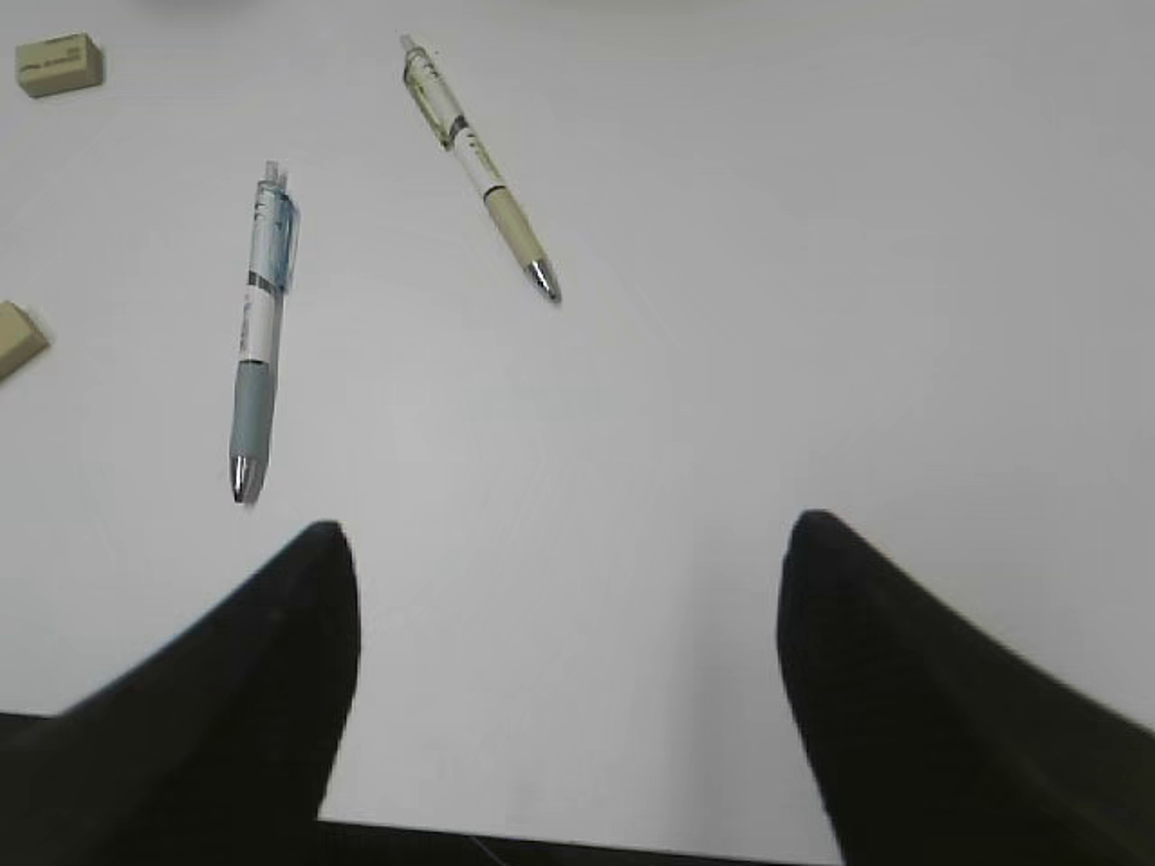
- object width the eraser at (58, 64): 0.023 m
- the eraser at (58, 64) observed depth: 0.391 m
